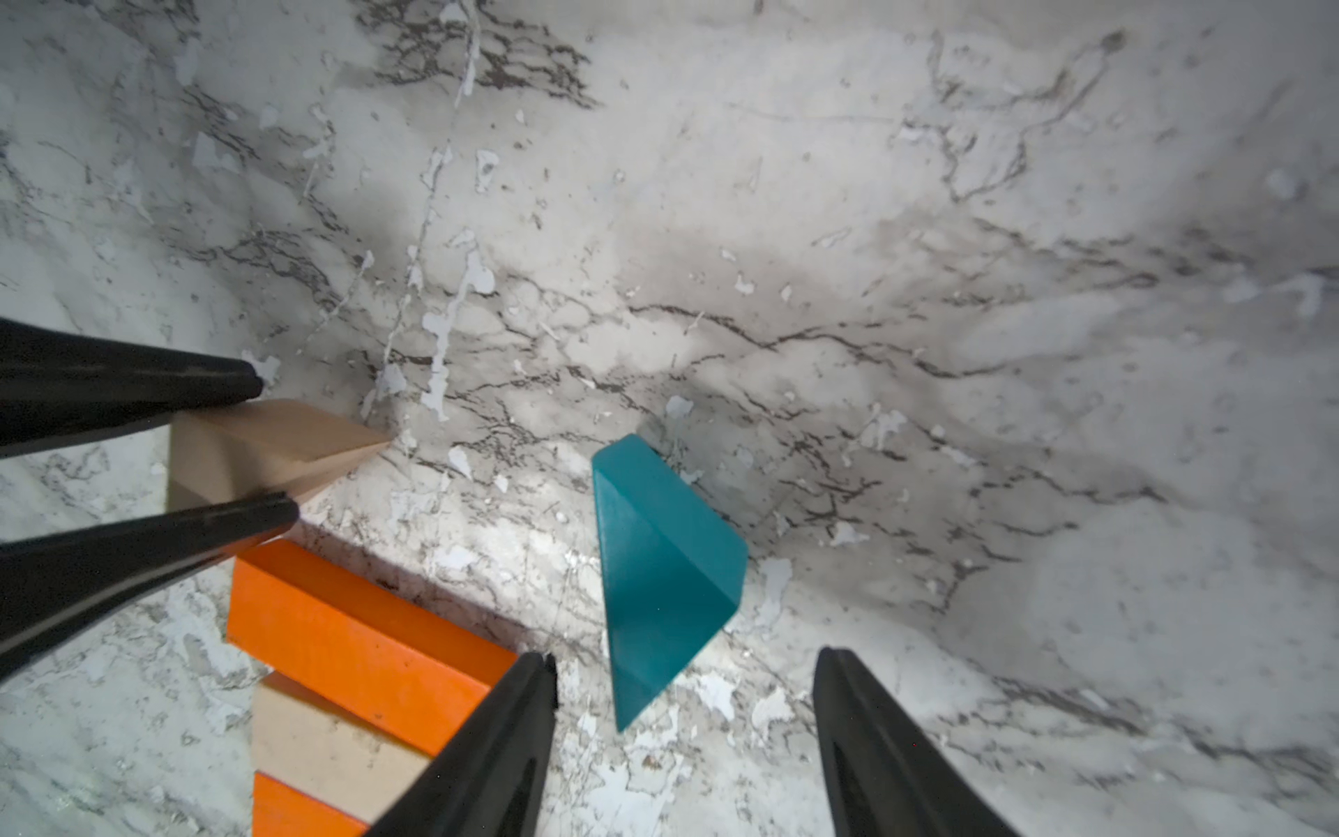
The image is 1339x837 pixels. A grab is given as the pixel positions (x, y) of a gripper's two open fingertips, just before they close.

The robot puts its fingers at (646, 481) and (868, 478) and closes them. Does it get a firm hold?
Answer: No

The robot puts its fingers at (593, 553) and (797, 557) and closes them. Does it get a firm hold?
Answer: Yes

